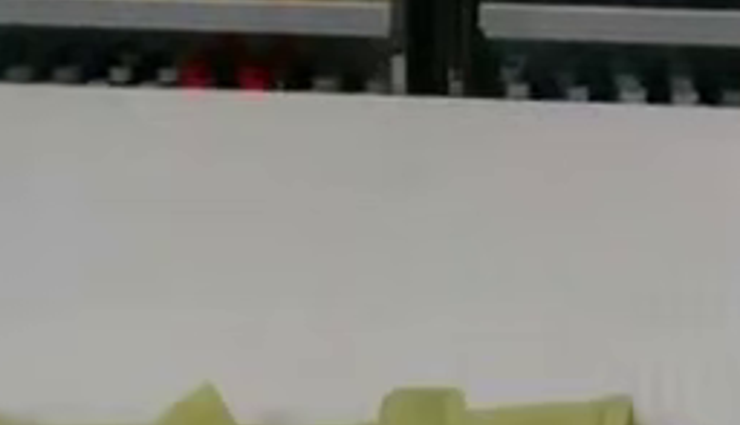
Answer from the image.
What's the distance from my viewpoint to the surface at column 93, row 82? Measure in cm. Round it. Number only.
137

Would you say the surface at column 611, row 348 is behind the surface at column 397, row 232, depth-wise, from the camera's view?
No.

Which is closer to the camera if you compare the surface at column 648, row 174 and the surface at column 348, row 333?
surface at column 348, row 333

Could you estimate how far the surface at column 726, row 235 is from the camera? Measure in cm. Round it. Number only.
48

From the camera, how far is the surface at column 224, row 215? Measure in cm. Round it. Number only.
51

